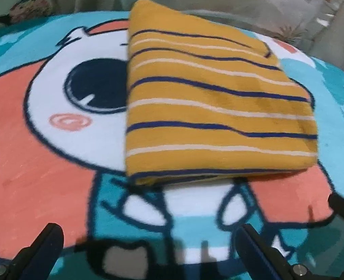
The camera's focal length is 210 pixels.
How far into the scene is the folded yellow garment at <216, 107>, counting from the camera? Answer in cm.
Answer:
It's 19.4 cm away.
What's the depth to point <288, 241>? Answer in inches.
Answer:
Close to 7.0 in.
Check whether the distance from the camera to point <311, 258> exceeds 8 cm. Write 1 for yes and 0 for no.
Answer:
1
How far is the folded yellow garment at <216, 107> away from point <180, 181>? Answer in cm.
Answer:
It's about 7.8 cm.
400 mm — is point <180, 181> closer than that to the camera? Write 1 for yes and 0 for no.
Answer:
1
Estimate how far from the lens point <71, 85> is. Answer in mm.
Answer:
About 230 mm.
